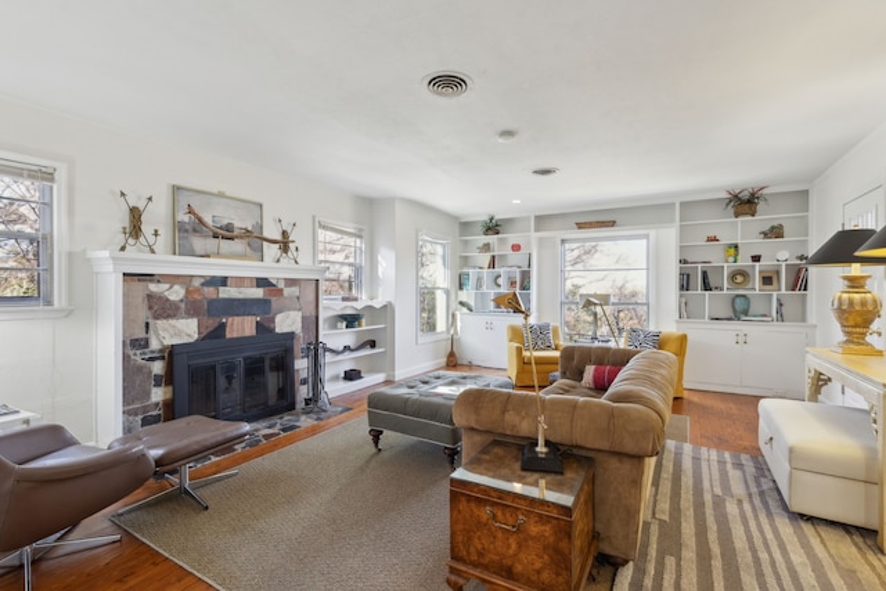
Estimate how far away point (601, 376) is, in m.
3.45
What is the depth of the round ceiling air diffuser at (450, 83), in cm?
254.5
